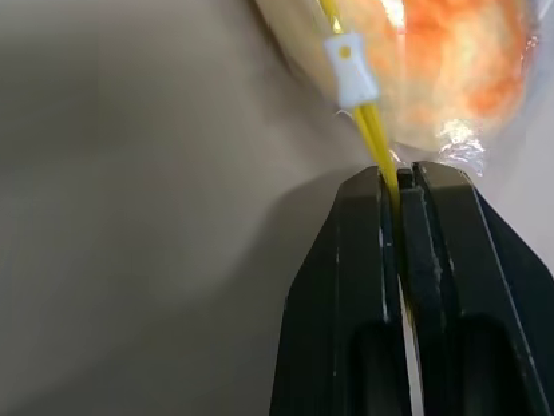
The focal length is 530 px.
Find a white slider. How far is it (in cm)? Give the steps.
Location: (356, 80)
Opposite edges: (343, 35), (361, 104)
Span in the image = √((361 - 343)² + (104 - 35)²) = 71 px
Real span ≈ 1.2 cm
Distance from the camera = focal length · real span / span in the image = 530 · 1.2 / 71 = 9.0 cm
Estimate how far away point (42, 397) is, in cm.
6.5
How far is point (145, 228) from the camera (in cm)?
8.0
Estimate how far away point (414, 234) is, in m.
0.075
